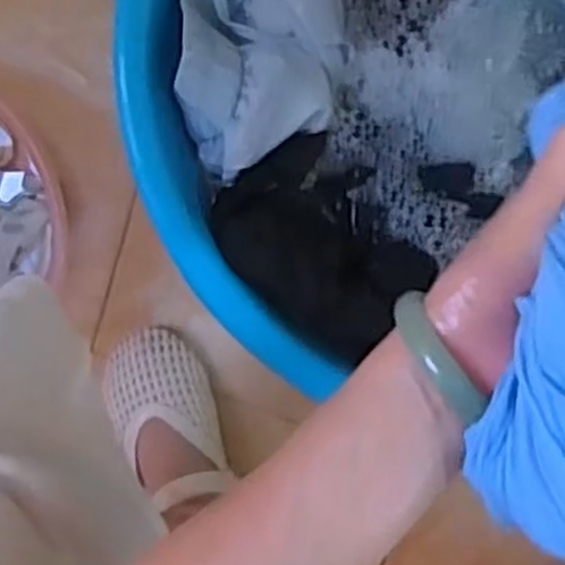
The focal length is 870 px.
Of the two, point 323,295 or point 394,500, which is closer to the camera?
point 394,500

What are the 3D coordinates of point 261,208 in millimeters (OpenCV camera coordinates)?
(-14, -49, 573)

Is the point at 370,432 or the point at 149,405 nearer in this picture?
the point at 370,432

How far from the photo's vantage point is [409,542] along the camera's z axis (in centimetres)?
74.8

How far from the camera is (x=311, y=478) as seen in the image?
33.6 cm

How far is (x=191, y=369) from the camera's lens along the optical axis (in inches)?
28.15

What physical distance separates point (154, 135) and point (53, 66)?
20.8cm

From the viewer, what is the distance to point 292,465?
1.118 feet

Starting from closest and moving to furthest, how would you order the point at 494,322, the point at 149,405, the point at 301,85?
the point at 494,322 < the point at 301,85 < the point at 149,405

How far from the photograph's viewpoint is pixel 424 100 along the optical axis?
0.567m

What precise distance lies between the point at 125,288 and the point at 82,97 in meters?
0.168

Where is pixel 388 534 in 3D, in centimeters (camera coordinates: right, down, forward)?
(4.0, 9.7, 33.8)

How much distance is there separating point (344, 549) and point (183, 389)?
39.4cm

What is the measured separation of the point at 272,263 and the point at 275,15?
0.160m

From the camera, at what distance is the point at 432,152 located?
1.875ft

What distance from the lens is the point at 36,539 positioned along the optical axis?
1.295 feet

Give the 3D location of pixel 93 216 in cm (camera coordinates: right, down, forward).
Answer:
(-16.3, -5.7, 73.5)

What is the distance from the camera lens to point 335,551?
1.083 feet

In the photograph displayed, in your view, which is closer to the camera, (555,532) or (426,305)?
(555,532)

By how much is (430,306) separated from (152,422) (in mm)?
411

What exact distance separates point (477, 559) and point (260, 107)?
0.439 metres

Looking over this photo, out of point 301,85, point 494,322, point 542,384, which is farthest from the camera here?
point 301,85

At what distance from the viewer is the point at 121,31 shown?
1.788ft
